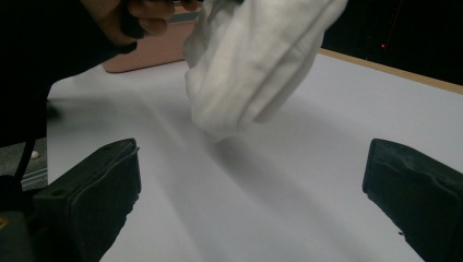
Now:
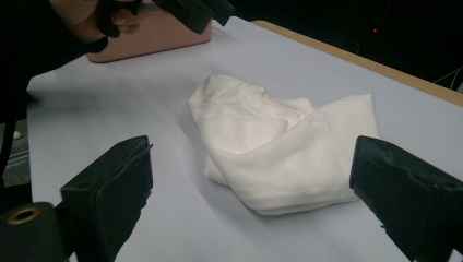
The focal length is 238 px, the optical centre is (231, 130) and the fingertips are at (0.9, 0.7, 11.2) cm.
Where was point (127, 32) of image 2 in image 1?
[152, 30]
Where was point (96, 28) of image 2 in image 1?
[119, 28]
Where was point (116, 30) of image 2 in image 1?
[139, 29]
